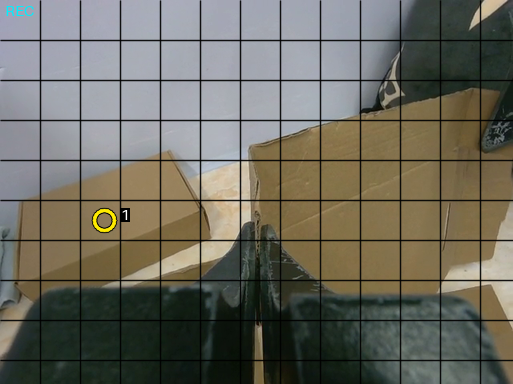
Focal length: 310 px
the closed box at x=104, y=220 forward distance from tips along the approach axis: 7.3 in
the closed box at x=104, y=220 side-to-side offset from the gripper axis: 9.4 in to the left
